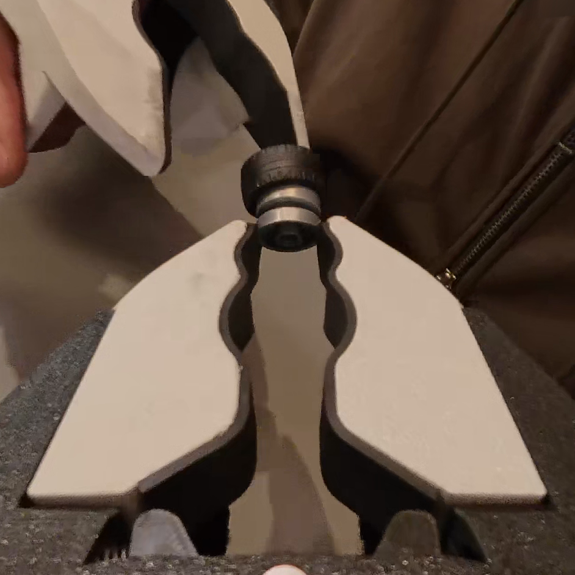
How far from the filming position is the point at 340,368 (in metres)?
0.082

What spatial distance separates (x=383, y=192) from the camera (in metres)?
0.286

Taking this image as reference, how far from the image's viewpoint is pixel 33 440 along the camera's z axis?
0.071 metres

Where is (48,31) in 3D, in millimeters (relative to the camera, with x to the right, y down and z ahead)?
(-51, -55, 102)

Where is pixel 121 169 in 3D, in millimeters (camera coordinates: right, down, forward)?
(-96, -69, 281)

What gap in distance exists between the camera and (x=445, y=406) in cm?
7.6

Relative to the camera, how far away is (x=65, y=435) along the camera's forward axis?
0.072 meters

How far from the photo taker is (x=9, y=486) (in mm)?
65

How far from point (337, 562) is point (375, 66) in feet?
0.865

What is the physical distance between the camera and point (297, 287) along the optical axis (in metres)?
0.270

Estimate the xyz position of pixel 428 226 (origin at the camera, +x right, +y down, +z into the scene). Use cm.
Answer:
(8.0, -3.6, 27.7)

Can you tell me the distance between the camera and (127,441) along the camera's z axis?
7.1 cm

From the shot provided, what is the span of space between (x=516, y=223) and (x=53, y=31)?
0.214 m

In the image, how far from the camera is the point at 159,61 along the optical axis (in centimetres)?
10.9
